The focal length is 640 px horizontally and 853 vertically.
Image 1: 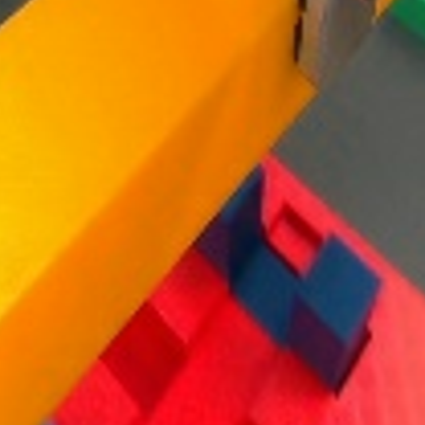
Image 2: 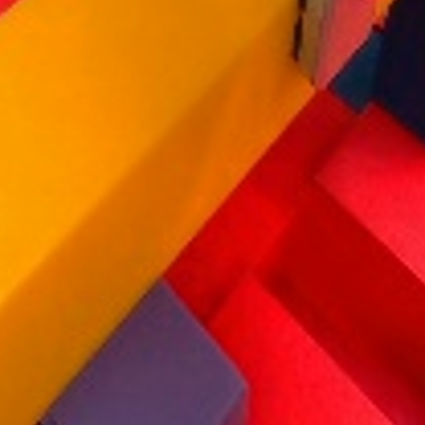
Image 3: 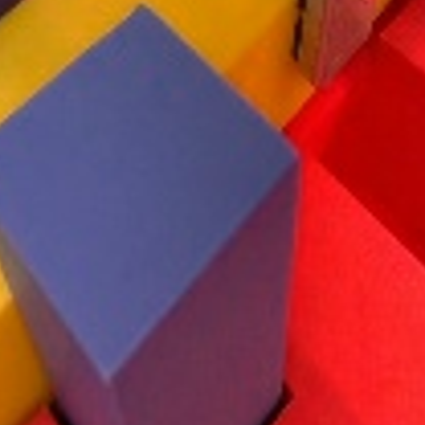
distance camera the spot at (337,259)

13.3 cm

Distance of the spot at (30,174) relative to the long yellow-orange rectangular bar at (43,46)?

4.5 cm

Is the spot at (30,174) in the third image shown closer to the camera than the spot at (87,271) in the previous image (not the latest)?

yes

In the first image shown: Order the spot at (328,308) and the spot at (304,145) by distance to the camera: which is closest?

the spot at (328,308)

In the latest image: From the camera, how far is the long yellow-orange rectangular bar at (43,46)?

11.7 cm

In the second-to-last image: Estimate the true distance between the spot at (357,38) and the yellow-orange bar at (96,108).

6.0 cm

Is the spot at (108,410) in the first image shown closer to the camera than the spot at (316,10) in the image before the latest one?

no

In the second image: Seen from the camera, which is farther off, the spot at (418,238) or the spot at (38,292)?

the spot at (418,238)

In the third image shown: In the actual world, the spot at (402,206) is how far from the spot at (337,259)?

5.8 cm

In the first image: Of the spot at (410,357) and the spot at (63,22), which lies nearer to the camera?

the spot at (63,22)

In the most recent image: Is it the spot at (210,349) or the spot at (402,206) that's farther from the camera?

the spot at (402,206)

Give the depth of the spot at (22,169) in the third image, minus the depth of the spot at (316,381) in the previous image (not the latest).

-11.0 cm

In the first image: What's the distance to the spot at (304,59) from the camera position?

14.4 cm

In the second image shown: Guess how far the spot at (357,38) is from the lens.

13.6 cm

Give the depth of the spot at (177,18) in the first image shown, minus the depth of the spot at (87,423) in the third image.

3.6 cm

